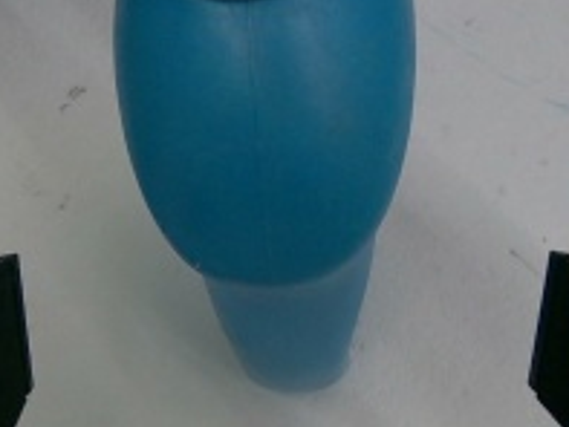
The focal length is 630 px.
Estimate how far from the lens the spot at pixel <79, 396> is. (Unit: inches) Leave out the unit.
9.5
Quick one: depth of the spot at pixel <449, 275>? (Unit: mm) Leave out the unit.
257
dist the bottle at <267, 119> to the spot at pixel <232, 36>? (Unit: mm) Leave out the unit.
14
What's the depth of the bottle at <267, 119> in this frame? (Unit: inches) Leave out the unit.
3.9
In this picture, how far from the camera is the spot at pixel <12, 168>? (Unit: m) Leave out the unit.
0.286
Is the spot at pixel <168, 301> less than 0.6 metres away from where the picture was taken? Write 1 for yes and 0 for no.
1
